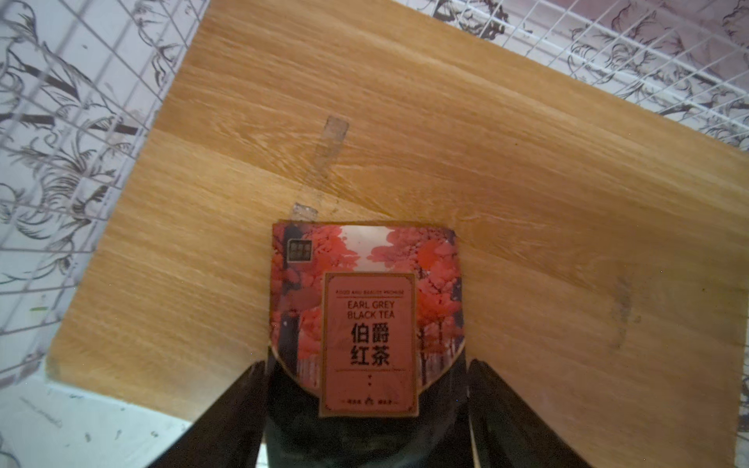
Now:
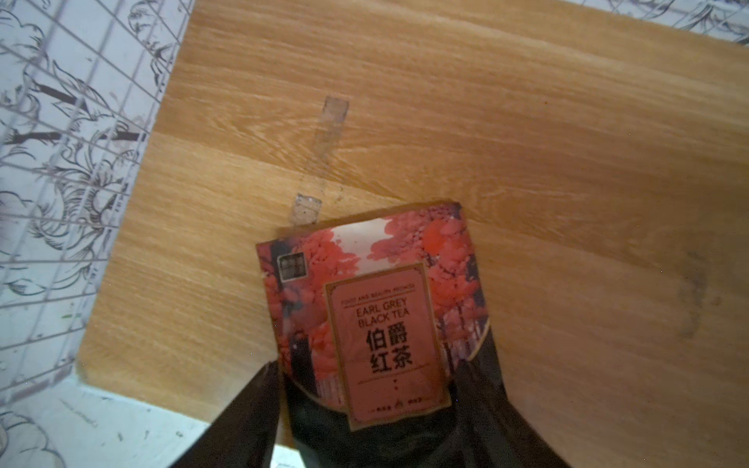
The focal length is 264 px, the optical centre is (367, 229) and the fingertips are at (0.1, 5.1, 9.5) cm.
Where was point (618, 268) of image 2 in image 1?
[566, 288]
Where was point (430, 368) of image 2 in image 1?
[404, 374]
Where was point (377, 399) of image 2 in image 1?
[349, 390]
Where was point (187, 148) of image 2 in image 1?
[188, 148]
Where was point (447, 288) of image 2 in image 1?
[432, 302]
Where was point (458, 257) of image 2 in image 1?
[446, 277]
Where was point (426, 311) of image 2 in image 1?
[410, 319]
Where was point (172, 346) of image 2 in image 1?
[157, 343]
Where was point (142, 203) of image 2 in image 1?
[136, 198]
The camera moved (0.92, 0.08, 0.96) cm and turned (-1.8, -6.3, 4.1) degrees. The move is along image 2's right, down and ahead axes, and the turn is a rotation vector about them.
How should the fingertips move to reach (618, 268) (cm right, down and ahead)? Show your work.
In image 1: (566, 288)
Lens distortion: small
With the camera's turn undone = (566, 288) rotated by (1.8, 6.3, -4.1) degrees = (618, 268)
Parallax in x = 618 - 618 = 0 px, too small to triangulate
Depth ≈ 10.1 cm
Right of the camera = (x - centre x) × depth / focal length = (618 - 367) × 10.1 / 264 = 9.6 cm
Down from the camera = (y - centre y) × depth / focal length = (268 - 229) × 10.1 / 264 = 1.5 cm
From the fingertips = (right, down, depth) - fingertips = (9.6, 1.5, 10.1) - (0.1, 5.1, 9.5) = (9.5, -3.6, 0.6) cm
Would closing now pinch that exact spot? no
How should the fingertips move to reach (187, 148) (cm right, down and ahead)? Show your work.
In image 1: (188, 148)
Lens distortion: small
With the camera's turn undone = (188, 148) rotated by (1.8, 6.3, -4.1) degrees = (221, 156)
Parallax in x = 221 - 187 = 34 px
Pixels from centre = 221 - 367 = -146 px
Depth = (focal length × move right - pixels from centre × move ahead) / parallax = (264 × 0.92 - (-146) × 0.96) / 34 = (242.88 - (-140.16)) / 34 = 383.04 / 34 = 11.3 cm
Right of the camera ≈ -7.7 cm
Down from the camera ≈ -3.2 cm
From the fingertips = (right, down, depth) - fingertips = (-7.7, -3.2, 11.3) - (0.1, 5.1, 9.5) = (-7.8, -8.3, 1.8) cm
Would closing now pinch that exact spot? no
